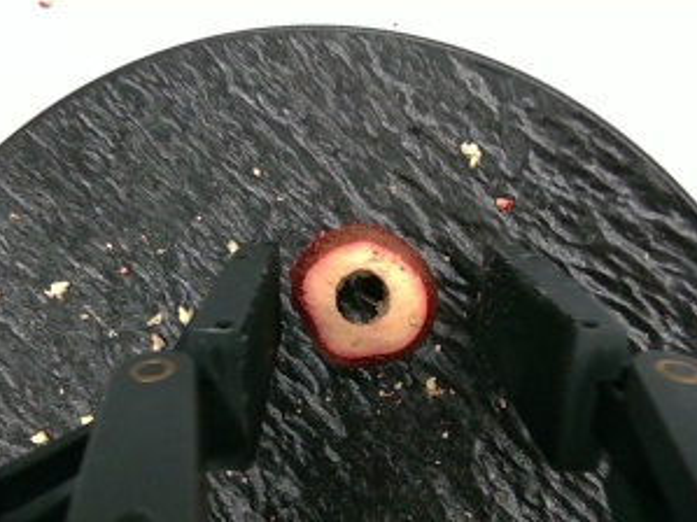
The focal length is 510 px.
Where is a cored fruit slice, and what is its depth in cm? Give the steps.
Location: (364, 297)
Endpoints: (333, 228), (397, 355)
Span in the image = sqrt((397 - 333)^2 + (355 - 228)^2) = 142 px
Physical span ≈ 2.9 cm
Depth = focal length * physical span / span in the image = 510 * 2.9 / 142 = 10.4 cm
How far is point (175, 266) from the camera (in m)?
0.124
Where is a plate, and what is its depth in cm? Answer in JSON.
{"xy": [78, 196], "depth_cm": 12.3}
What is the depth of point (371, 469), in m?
0.115
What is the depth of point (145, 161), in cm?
12.3
